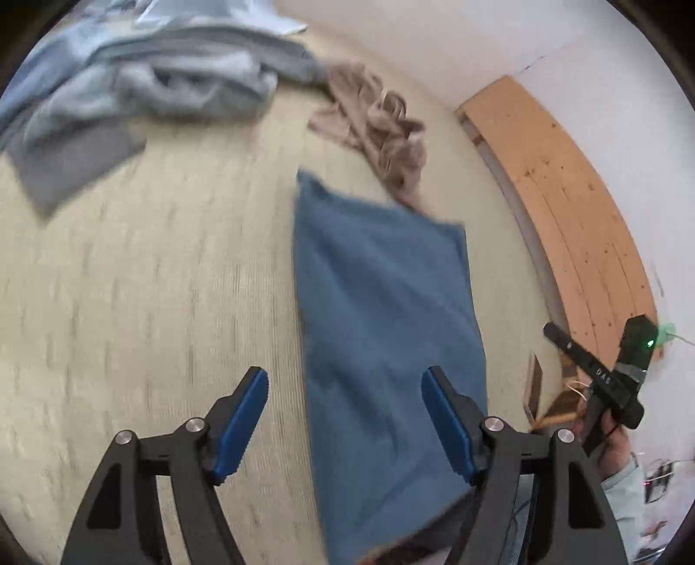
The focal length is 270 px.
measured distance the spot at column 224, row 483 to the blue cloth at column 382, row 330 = 18.9 cm
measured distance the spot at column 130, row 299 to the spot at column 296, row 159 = 24.0 cm
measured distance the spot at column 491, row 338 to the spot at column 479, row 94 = 143.2 cm
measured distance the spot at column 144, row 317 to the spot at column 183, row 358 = 4.2 cm
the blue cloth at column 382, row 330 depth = 24.9 cm
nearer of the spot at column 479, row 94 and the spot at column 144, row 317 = the spot at column 144, row 317
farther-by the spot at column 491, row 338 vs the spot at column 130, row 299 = 26.7 cm
